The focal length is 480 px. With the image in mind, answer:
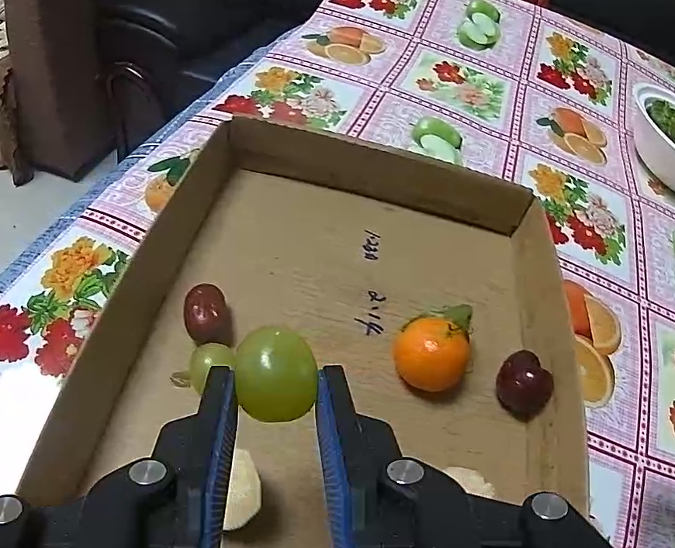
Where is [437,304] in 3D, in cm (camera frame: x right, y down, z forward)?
(5.5, 1.6, 25.7)

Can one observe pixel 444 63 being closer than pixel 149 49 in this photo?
Yes

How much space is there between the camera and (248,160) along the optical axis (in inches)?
11.73

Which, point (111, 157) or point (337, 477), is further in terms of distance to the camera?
point (111, 157)

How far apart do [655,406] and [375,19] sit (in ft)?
1.491

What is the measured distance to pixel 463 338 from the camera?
0.690 ft

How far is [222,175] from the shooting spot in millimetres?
287

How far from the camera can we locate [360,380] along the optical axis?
219 mm

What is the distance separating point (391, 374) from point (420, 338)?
28 mm

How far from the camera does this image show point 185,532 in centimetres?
6.7

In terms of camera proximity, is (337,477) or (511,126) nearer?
(337,477)

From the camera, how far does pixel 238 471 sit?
156 millimetres

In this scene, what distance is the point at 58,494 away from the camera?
5.77 inches

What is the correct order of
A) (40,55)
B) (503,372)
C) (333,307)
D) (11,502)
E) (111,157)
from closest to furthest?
(11,502)
(503,372)
(333,307)
(40,55)
(111,157)

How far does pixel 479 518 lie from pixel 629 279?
301 mm

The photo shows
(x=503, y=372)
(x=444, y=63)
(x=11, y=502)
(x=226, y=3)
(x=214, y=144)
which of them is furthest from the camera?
(x=226, y=3)

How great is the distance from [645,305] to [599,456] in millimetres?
132

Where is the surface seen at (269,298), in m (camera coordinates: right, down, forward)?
(-0.034, 0.013, 0.240)

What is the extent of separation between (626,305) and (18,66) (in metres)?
1.461

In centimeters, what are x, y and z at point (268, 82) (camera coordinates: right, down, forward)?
(-5.7, -16.4, 38.4)

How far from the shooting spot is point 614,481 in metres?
0.205

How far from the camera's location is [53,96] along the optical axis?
43.20 inches
